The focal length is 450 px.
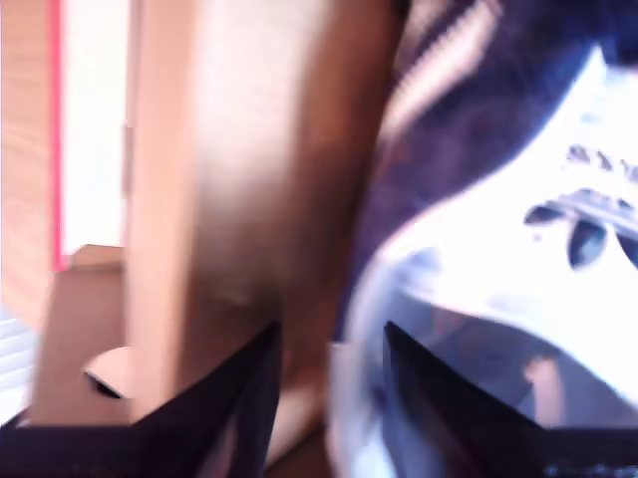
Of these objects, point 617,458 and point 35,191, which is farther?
point 35,191

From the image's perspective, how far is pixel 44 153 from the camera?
0.343 meters

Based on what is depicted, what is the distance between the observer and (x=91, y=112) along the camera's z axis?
0.996ft

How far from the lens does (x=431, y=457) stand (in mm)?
90

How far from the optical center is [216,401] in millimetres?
86

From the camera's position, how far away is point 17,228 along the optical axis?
38.6 centimetres

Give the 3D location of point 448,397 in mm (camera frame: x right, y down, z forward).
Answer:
(24, 31, 88)

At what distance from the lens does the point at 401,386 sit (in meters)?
0.108

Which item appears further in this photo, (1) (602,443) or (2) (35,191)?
(2) (35,191)

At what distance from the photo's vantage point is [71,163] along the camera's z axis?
0.326 meters

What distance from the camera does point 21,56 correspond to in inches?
13.36

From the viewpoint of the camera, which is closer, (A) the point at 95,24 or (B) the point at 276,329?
(B) the point at 276,329

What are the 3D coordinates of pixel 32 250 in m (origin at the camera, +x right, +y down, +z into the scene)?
(-0.243, 0.009, 0.378)

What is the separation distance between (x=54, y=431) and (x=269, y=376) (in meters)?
0.059

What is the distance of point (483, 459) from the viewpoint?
0.067 m

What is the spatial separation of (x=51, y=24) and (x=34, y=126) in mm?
78

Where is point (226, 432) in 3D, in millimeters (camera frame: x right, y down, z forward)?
(-18, 35, 82)

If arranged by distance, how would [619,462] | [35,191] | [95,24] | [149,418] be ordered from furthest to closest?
[35,191] > [95,24] > [149,418] > [619,462]

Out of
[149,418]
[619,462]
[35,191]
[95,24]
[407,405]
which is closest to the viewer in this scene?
[619,462]

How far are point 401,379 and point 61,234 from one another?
331 mm

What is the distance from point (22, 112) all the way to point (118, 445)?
383 mm

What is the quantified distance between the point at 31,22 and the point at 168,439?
0.371 m
